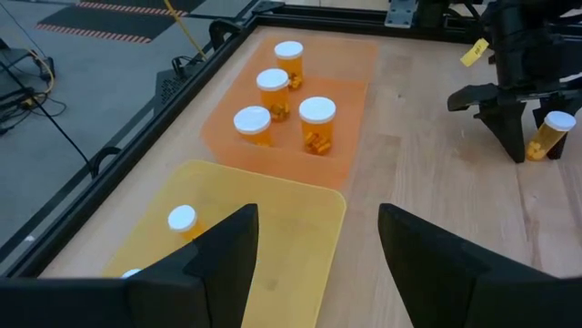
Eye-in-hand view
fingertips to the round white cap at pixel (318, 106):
0.272 m
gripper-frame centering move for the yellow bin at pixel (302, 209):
left: 0.001 m / down: 0.101 m
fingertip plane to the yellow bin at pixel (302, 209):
0.196 m
